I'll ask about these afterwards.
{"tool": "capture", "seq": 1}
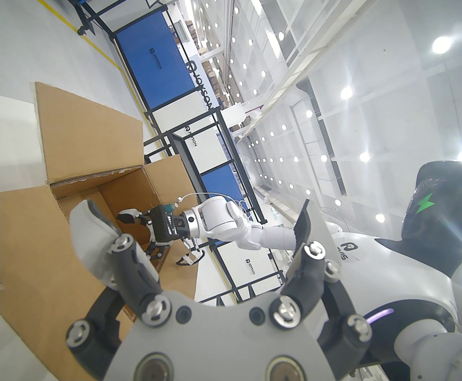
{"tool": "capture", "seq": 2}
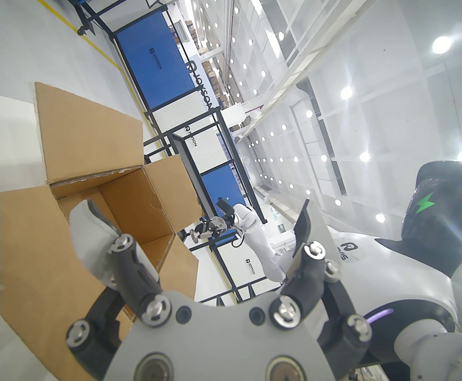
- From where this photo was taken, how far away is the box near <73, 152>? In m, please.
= 0.25
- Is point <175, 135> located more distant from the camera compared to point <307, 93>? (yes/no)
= No
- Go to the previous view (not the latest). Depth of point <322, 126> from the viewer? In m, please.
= 4.91
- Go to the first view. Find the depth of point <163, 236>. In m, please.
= 0.32
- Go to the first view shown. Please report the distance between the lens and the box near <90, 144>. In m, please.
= 0.28
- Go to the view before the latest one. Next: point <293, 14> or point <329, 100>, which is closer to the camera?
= point <293, 14>
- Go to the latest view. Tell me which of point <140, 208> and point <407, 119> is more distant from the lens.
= point <407, 119>
